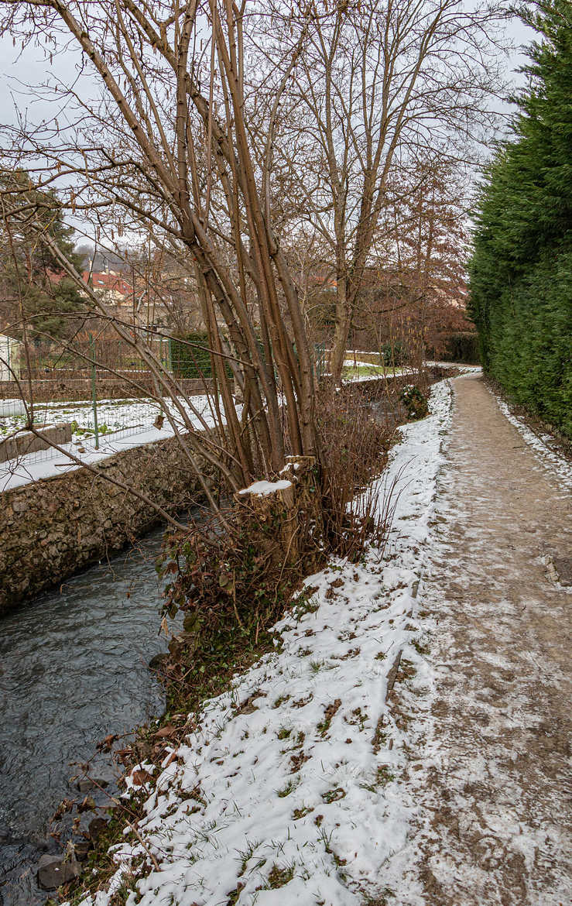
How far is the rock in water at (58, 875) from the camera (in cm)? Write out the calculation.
Edges: (36, 872), (80, 872)
True size ≈ 21.9 cm
Size in pixels = 80 - 36 = 44 px
Focal length ≈ 540 px
Depth = focal length × true size / size in pixels = 540 × 21.9 / 44 = 268.8 cm
